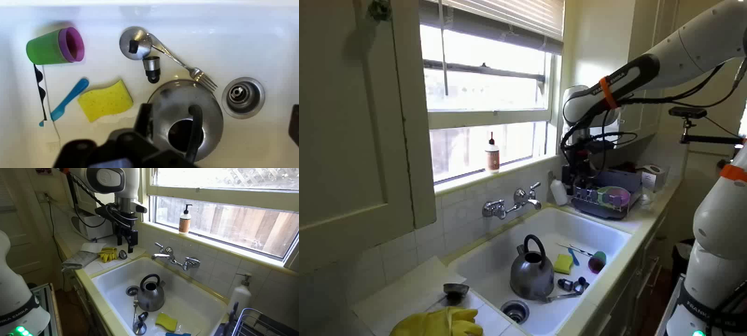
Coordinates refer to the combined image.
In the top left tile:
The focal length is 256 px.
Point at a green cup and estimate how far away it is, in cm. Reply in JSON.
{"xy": [45, 49], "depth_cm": 52.5}
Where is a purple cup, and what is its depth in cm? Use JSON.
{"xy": [69, 45], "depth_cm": 55.4}
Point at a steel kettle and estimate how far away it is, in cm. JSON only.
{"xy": [171, 99], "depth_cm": 56.2}
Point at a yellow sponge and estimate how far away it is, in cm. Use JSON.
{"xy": [106, 100], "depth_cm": 61.1}
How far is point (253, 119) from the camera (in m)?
0.670
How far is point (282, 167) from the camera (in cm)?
69.6
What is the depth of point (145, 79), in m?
0.614
